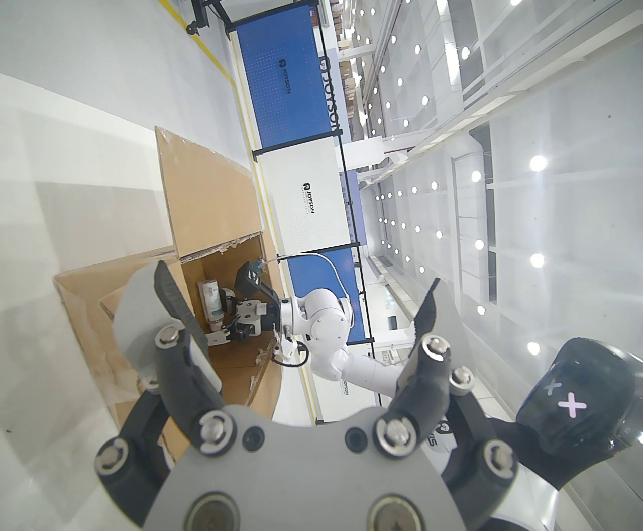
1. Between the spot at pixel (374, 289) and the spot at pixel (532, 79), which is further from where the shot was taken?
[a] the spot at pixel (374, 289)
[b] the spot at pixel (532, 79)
[a]
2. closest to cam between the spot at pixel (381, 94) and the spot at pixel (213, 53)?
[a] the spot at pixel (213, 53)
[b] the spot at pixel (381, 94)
[a]
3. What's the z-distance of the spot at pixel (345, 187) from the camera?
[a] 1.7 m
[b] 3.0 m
[b]
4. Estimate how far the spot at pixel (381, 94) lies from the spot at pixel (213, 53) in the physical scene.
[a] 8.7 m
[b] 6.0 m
[b]
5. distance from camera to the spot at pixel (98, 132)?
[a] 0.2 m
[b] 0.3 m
[b]
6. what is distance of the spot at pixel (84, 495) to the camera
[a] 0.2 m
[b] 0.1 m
[a]
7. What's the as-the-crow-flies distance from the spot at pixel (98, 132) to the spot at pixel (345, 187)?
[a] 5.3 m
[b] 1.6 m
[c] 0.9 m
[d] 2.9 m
[d]
